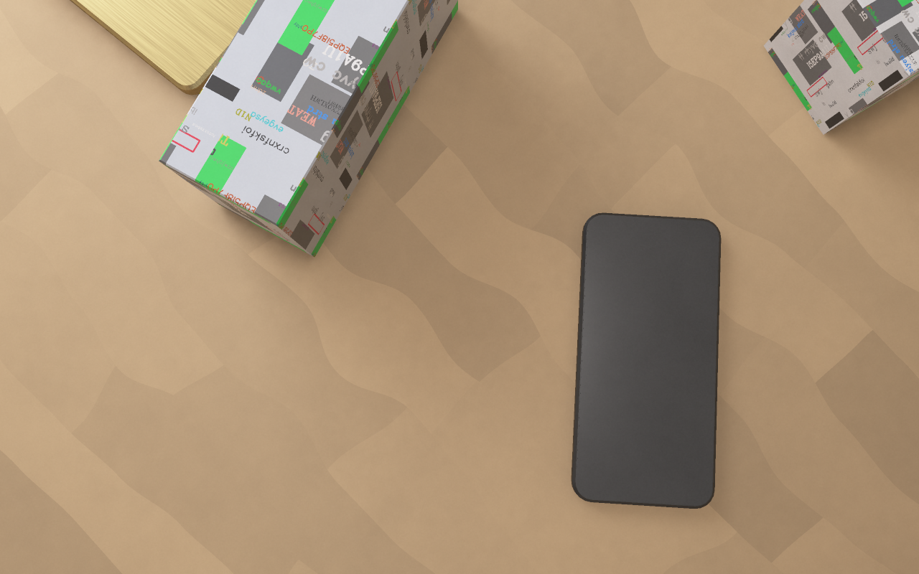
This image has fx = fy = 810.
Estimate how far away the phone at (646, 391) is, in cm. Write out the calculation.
Actual size ~ 16.0 cm
Opposite edges: (642, 505), (654, 216)
Apparent size = sqrt((654 - 642)**2 + (505 - 216)**2) = 289 px
Depth = focal length * actual size / apparent size = 810 * 16.0 / 289 = 44.8 cm
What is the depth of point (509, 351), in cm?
45.8
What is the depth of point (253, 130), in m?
0.375
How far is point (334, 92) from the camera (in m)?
0.377
